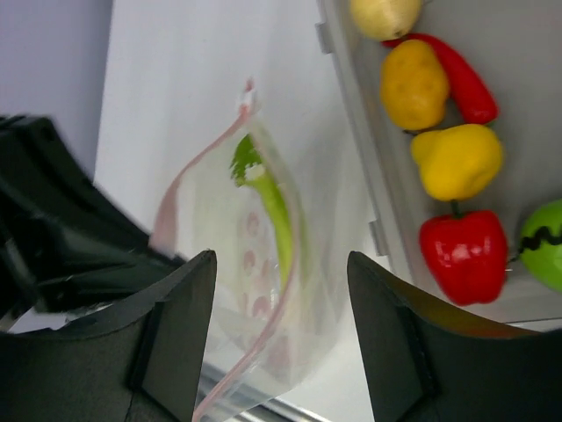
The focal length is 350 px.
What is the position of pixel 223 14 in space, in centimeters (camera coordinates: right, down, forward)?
(-9.7, -31.8, 54.2)

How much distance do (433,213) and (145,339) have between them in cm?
36.0

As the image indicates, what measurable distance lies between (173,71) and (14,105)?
0.291 metres

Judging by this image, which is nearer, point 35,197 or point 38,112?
point 35,197

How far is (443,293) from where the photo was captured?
0.331m

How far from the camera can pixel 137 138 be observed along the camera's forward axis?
64.2cm

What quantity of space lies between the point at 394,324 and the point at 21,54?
0.777m

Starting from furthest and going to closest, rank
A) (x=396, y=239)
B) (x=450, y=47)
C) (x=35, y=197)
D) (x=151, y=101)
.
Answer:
(x=151, y=101) → (x=450, y=47) → (x=396, y=239) → (x=35, y=197)

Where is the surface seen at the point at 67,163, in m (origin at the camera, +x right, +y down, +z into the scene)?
(-0.118, -0.028, 0.185)

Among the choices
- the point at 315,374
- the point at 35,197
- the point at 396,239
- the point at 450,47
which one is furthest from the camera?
the point at 315,374

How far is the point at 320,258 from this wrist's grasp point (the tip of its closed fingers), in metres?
0.308

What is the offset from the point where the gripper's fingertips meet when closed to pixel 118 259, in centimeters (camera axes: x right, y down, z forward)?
(-8.9, 0.5, 3.9)

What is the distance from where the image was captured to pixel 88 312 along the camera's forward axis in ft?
0.640

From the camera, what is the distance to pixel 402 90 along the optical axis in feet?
1.135

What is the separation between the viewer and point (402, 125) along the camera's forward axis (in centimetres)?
36.6

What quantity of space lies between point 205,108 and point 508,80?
417mm

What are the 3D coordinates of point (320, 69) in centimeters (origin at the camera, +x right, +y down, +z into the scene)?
(4.8, -19.3, 45.6)

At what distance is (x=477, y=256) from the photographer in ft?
0.992

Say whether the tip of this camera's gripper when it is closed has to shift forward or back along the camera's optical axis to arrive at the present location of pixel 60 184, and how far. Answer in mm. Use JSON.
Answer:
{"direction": "forward", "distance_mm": 29}

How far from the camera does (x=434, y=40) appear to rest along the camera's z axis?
14.18 inches

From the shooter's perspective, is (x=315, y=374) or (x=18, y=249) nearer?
(x=18, y=249)

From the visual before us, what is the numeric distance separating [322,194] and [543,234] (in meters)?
0.241

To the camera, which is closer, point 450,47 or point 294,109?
point 450,47

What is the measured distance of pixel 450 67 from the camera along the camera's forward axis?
34.8 centimetres

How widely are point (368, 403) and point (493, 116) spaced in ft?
1.154

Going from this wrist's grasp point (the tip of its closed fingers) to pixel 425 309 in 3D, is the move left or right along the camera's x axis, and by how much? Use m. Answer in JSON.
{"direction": "right", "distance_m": 0.037}

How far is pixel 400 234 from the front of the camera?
1.067 feet
